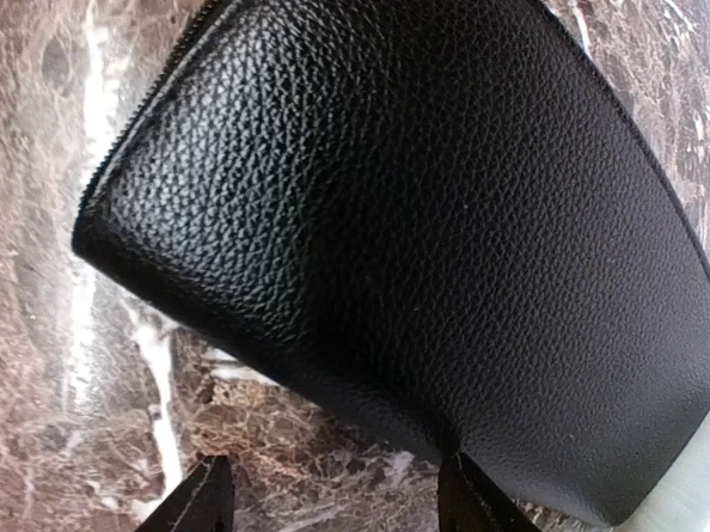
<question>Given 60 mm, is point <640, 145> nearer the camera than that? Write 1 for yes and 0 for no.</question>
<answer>0</answer>
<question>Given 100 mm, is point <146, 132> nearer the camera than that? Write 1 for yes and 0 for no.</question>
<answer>1</answer>
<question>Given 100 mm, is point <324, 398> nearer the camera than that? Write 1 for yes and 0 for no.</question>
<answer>1</answer>
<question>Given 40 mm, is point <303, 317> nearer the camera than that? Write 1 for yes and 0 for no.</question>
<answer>0</answer>
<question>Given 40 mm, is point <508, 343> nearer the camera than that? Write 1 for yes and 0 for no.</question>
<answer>0</answer>
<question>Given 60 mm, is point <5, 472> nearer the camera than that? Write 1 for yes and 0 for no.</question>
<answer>0</answer>
